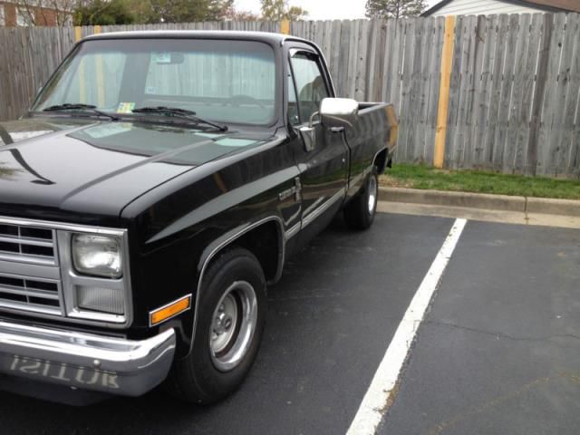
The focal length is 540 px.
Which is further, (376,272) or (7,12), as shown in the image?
(7,12)

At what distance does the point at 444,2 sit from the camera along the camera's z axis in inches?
877

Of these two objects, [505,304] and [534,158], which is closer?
[505,304]

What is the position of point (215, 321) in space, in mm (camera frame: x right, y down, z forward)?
(-388, 539, 2809)

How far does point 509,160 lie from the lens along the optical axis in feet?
27.3

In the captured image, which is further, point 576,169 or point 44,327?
point 576,169

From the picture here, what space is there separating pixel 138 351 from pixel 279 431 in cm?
97

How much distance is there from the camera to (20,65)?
34.4ft

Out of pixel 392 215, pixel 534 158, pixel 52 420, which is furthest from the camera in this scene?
pixel 534 158

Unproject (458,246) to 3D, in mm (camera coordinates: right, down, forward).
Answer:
(1783, 303, 5738)

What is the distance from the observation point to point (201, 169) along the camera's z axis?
2.56 meters

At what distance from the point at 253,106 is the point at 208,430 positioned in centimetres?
205

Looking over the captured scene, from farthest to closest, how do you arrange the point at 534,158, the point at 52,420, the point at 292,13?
the point at 292,13
the point at 534,158
the point at 52,420

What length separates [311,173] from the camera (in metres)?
3.77

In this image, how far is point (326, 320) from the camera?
3.97 m

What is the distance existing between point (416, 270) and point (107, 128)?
3035 millimetres

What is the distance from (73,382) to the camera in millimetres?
2158

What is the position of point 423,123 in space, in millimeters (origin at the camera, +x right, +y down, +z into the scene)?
(2135, -1498, 8641)

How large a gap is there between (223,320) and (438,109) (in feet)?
21.6

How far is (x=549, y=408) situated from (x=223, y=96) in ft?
8.92

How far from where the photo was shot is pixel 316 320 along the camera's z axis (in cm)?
397

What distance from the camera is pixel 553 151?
8070 millimetres

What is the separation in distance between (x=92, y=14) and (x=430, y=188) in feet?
51.2
